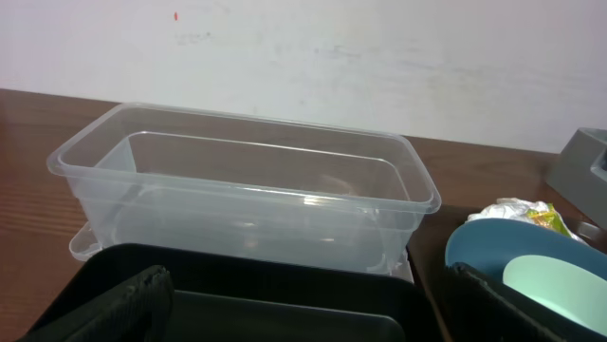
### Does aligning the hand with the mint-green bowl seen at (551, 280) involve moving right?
Yes

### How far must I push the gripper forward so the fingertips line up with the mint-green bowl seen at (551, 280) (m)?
0.144 m

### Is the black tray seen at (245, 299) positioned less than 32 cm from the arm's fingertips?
Yes

